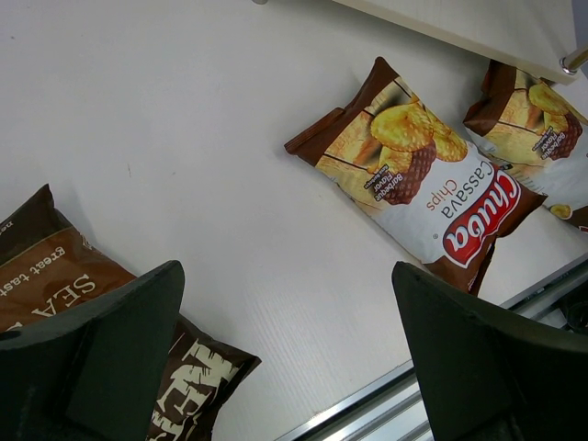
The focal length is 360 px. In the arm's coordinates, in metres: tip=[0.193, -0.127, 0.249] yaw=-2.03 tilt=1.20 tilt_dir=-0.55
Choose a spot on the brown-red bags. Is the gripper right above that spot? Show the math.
Brown-red bags: pixel (432, 187)
Where the gripper would land: (239, 314)
Error right in the image ≈ 0.195 m
Error up in the image ≈ 0.134 m
Image right, in the arm's axes = (cos(yaw), sin(yaw)) = (cos(-2.03), sin(-2.03)) = (-0.443, -0.896)
Image up, in the arm's axes = (-sin(yaw), cos(yaw)) = (0.896, -0.443)
Move = error right × image right + error up × image up = 0.195 × (-0.443, -0.896) + 0.134 × (0.896, -0.443) = (0.034, -0.234) m
New position = tip + move = (0.193, -0.127) + (0.034, -0.234) = (0.227, -0.361) m
Length of the move = √(0.034² + (-0.234)²) = 0.236 m
Lined up (within 0.02 m)? 0.236 ≥ 0.02, so no
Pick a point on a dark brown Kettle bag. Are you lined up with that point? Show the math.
Dark brown Kettle bag: pixel (55, 276)
Where the gripper would land: (239, 314)
Error right in the image ≈ -0.158 m
Error up in the image ≈ 0.022 m
Image right, in the arm's axes = (cos(yaw), sin(yaw)) = (cos(-2.03), sin(-2.03)) = (-0.443, -0.896)
Image up, in the arm's axes = (-sin(yaw), cos(yaw)) = (0.896, -0.443)
Move = error right × image right + error up × image up = -0.158 × (-0.443, -0.896) + 0.022 × (0.896, -0.443) = (0.090, 0.132) m
New position = tip + move = (0.193, -0.127) + (0.090, 0.132) = (0.283, 0.005) m
Length of the move = √(0.090² + 0.132²) = 0.160 m
Lined up (within 0.02 m)? 0.160 ≥ 0.02, so no
